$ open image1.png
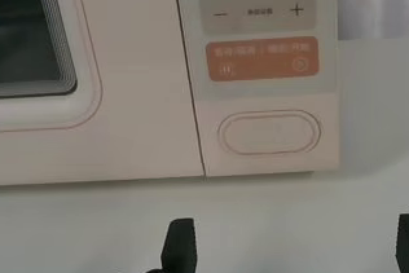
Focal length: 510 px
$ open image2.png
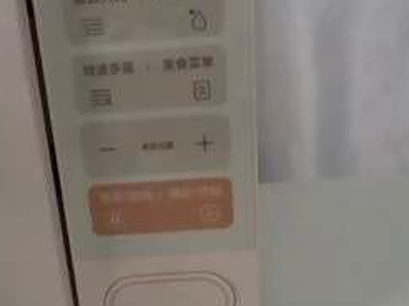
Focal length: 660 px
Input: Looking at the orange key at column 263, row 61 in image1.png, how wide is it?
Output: Approx. 23 millimetres.
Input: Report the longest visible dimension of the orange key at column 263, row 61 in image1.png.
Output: Approx. 59 millimetres.
